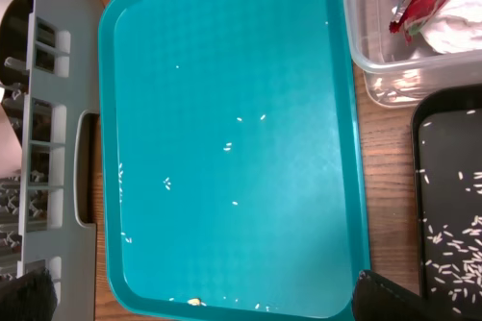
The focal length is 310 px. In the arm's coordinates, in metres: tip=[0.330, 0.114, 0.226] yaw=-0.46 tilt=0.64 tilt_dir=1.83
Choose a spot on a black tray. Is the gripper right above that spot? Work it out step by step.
Black tray: at (465, 137)
Where the gripper would land: (308, 217)
Gap right in the picture ≈ 0.121 m
Gap up in the picture ≈ 0.070 m
Picture right, in the arm's axes = (cos(yaw), sin(yaw)) = (cos(-0.46), sin(-0.46)) = (0.896, -0.444)
Picture up, in the arm's axes = (-sin(yaw), cos(yaw)) = (0.444, 0.896)
Move = gap right · picture right + gap up · picture up = 0.121 · (0.896, -0.444) + 0.070 · (0.444, 0.896) = (0.139, 0.009) m
Target = tip + move = (0.330, 0.114) + (0.139, 0.009) = (0.469, 0.123) m
Distance to move = √(0.139² + 0.009²) = 0.139 m
Lined up (within 0.02 m)? 0.139 ≥ 0.02, so no
